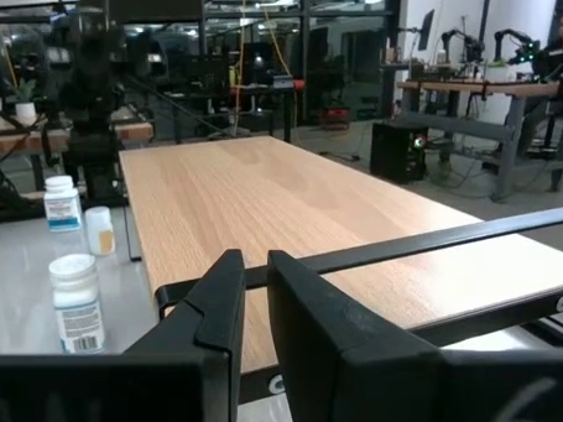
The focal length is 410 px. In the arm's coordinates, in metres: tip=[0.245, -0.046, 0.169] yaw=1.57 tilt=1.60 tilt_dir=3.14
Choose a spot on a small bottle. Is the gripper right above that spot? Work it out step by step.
Small bottle: at (72, 269)
Going straight down, the gripper lands: below the image
Gap right in the image ≈ -0.145 m
Gap up in the image ≈ 0.212 m
Image right, in the arm's axes = (cos(yaw), sin(yaw)) = (cos(1.57), sin(1.57)) = (0.001, 1.000)
Image up, in the arm's axes = (-sin(yaw), cos(yaw)) = (-1.000, 0.001)
Move = gap right × image right + gap up × image up = -0.145 × (0.001, 1.000) + 0.212 × (-1.000, 0.001) = (-0.212, -0.145) m
New position = tip + move = (0.245, -0.046) + (-0.212, -0.145) = (0.033, -0.191) m
Distance to move = √((-0.212)² + (-0.145)²) = 0.257 m
Lined up (within 0.02 m)? 0.257 ≥ 0.02, so no
